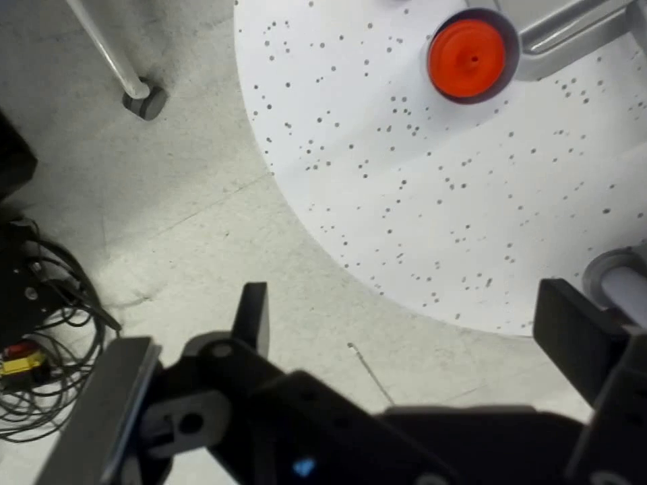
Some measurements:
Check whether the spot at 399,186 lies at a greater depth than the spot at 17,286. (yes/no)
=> no
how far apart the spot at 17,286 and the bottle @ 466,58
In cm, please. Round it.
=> 93 centimeters
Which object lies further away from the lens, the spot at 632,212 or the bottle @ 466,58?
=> the spot at 632,212
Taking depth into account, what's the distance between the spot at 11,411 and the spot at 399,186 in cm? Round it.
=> 113 centimeters
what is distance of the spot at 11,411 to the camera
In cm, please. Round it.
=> 109 centimeters
